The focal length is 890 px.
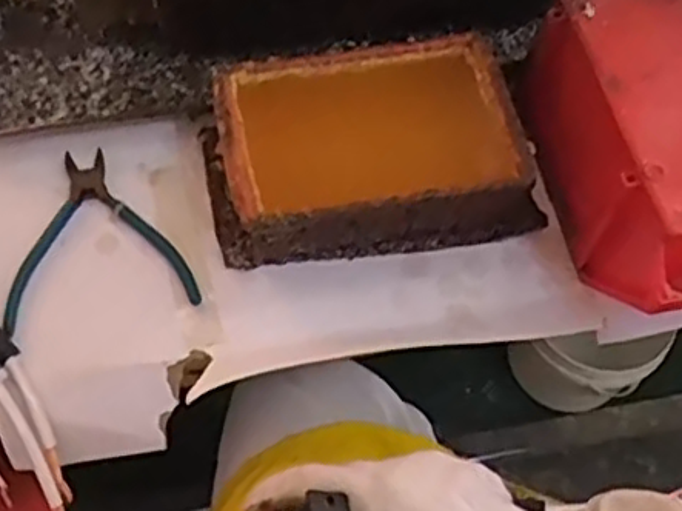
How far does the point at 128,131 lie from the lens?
0.67 metres

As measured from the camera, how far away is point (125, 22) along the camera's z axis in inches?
27.02

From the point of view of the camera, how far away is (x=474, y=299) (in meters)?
0.61

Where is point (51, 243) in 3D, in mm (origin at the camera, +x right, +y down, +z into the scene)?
(-202, -8, 623)

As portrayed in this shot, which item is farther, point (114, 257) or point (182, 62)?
point (182, 62)

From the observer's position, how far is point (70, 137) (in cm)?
65.5

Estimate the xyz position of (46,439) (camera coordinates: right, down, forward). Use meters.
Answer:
(-0.187, 0.117, 0.565)

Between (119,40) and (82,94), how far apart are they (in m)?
0.06

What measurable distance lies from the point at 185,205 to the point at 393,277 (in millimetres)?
160

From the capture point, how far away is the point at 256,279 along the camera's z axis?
61.6cm

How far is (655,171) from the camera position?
54.1 centimetres

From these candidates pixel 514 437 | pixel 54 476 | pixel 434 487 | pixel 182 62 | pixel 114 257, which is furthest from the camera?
pixel 514 437

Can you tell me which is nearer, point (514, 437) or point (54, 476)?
point (54, 476)

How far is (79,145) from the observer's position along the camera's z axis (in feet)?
2.15

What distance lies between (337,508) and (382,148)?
0.911 ft

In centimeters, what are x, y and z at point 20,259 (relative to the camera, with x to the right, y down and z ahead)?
(-22.1, 0.3, 61.6)

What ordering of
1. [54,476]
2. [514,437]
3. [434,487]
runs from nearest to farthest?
[434,487], [54,476], [514,437]

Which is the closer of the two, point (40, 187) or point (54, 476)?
point (54, 476)

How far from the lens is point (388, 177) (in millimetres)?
634

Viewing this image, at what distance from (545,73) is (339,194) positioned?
0.17 meters

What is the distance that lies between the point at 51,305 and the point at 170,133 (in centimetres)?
16.1

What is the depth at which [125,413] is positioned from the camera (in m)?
0.58

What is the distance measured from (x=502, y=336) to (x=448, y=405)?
34.68 inches
